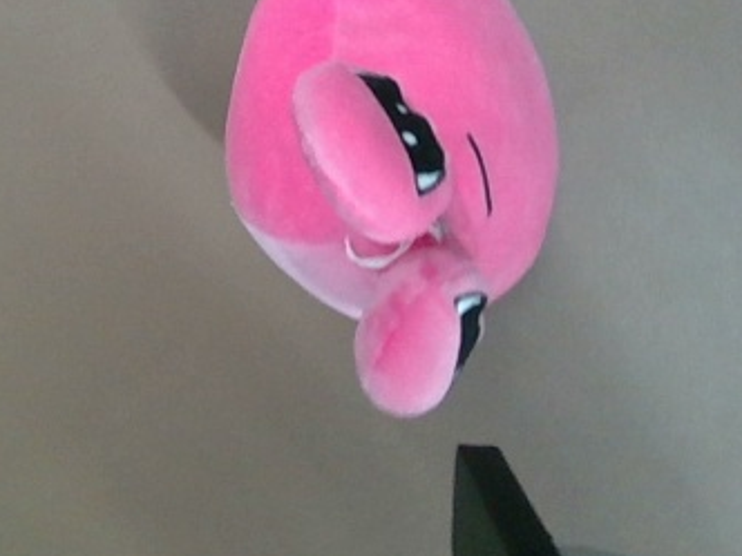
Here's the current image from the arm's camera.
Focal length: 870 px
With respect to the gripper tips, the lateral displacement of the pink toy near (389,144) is 2.0 in to the right.
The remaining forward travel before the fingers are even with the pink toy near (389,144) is 4.2 in.
